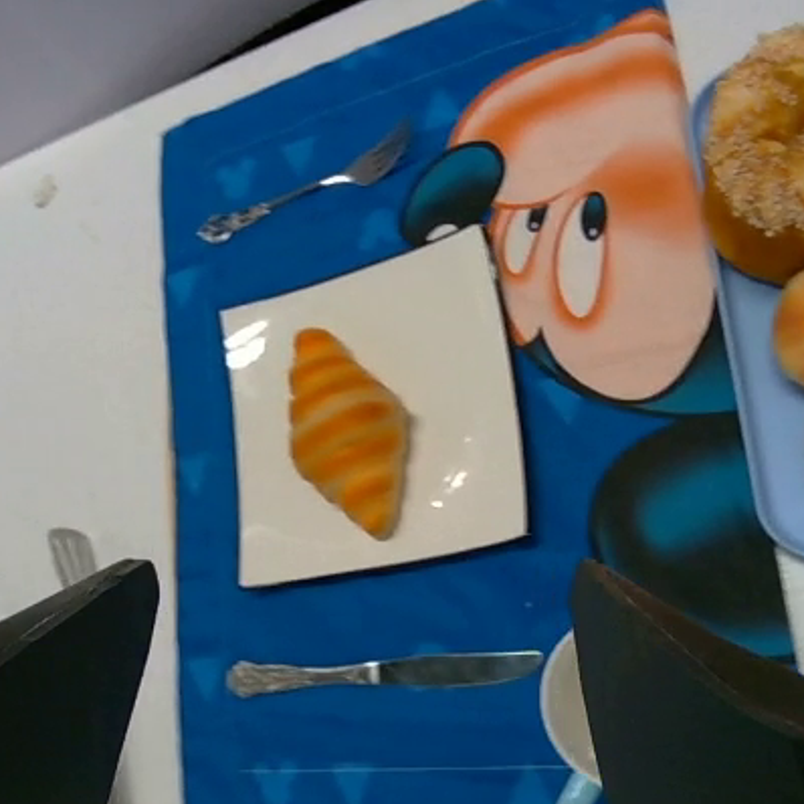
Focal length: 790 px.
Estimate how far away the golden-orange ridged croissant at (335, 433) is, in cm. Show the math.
Real span ≈ 7.8 cm
Edges: (291, 433), (409, 433)
Span in the image = 409 − 291 = 118 px
Distance from the camera = focal length × real span ÷ span in the image = 790 × 7.8 ÷ 118 = 52.2 cm
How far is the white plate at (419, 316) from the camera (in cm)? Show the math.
Real span ≈ 20.9 cm
Edges: (344, 278), (389, 565)
Span in the image = √((389 − 344)² + (565 − 278)²) = 291 px
Distance from the camera = focal length × real span ÷ span in the image = 790 × 20.9 ÷ 291 = 56.7 cm
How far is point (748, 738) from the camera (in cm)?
7.7
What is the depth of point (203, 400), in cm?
61.7
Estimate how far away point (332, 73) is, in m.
0.615
